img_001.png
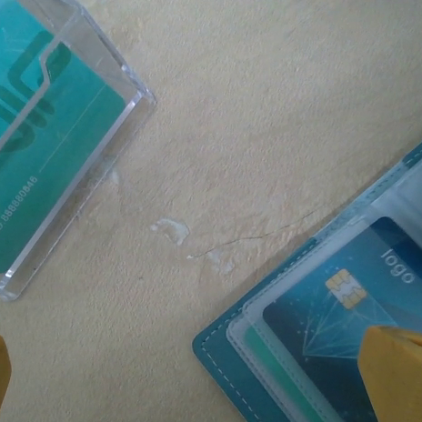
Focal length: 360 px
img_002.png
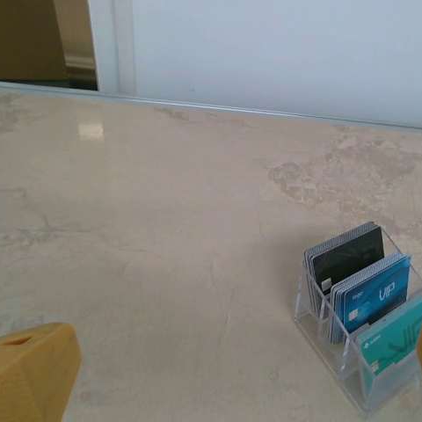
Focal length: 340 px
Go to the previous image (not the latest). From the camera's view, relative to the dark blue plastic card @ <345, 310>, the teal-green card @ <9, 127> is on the left.
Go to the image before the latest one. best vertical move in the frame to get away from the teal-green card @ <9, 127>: down
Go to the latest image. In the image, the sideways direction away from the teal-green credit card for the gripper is left.
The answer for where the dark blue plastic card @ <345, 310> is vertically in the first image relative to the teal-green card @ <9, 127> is down.
